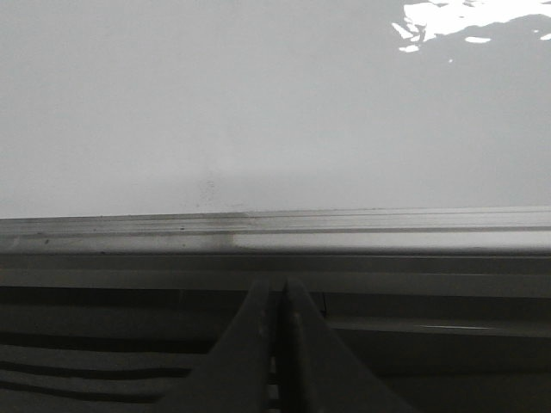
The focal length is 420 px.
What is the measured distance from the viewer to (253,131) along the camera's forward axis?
0.218m

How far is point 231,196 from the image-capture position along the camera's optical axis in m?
0.217

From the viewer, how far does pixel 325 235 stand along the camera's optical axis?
204 mm

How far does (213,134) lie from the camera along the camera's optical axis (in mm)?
224

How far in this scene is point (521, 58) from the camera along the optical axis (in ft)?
0.621

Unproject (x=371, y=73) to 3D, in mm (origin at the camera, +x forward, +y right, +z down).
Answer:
(206, 46, -56)

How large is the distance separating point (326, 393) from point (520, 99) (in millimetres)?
173

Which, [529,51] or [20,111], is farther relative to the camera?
[20,111]

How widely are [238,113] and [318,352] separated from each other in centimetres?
16.2

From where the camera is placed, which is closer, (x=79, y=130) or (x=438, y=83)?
(x=438, y=83)

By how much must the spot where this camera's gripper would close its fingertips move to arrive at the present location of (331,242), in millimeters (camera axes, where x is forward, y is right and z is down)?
(86, 27, -8)

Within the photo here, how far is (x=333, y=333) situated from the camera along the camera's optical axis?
0.086m

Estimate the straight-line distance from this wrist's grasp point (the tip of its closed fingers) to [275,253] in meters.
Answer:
0.092

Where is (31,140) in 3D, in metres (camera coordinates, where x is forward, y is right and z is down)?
(0.248, -0.141, -0.028)

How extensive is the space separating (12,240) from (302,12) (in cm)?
20.2

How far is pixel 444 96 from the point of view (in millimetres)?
197

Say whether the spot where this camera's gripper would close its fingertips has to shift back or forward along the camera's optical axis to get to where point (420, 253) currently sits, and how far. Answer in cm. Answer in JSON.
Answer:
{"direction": "forward", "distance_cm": 7.6}

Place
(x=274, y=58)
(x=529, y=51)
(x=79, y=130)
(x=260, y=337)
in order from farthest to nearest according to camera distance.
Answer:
(x=79, y=130), (x=274, y=58), (x=529, y=51), (x=260, y=337)

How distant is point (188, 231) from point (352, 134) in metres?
0.097

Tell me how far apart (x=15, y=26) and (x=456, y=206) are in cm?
26.9

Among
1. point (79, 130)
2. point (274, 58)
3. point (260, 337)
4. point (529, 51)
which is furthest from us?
point (79, 130)

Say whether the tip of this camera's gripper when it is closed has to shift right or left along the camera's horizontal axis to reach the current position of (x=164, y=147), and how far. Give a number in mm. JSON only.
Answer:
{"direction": "left", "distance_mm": 60}

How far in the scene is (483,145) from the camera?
0.627 ft

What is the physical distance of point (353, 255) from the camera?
19.8cm

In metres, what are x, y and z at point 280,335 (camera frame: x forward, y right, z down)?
(0.102, 0.001, 0.035)

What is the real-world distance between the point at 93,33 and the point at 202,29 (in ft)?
0.220

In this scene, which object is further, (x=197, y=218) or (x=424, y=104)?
(x=197, y=218)
